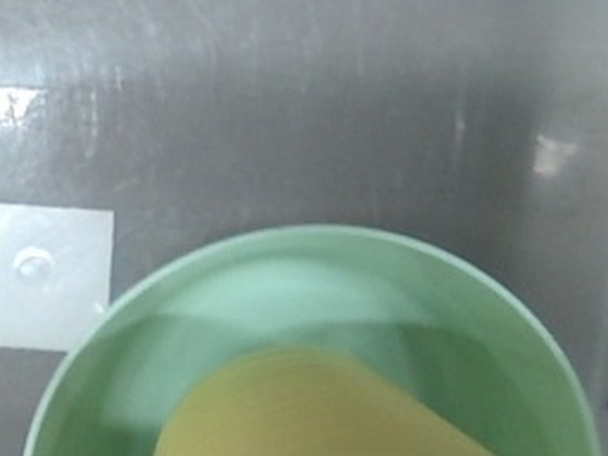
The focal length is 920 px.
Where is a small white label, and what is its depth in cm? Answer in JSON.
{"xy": [17, 274], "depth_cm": 22.5}
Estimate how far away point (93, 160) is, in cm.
22.1
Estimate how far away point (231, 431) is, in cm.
16.4
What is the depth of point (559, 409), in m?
0.202
